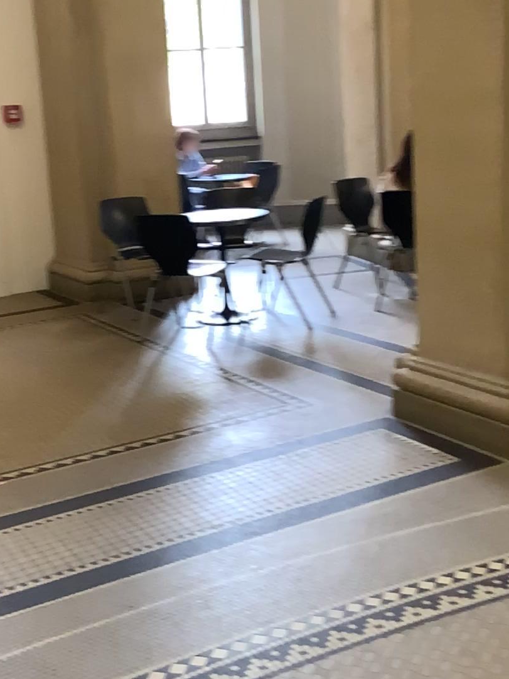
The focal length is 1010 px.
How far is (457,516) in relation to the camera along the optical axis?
139 inches

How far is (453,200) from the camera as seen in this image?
4173 millimetres

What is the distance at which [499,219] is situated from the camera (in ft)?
13.0

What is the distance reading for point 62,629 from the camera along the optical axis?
290 cm

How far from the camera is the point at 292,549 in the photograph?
3.34m

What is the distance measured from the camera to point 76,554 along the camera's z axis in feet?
11.1

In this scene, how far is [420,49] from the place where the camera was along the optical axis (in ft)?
13.6

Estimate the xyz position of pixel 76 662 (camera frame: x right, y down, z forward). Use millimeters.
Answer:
(-475, 856, 2729)

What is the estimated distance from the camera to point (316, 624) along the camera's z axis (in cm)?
286

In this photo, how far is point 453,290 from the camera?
429cm

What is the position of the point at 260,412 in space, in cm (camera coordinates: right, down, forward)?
(2, 34, 476)
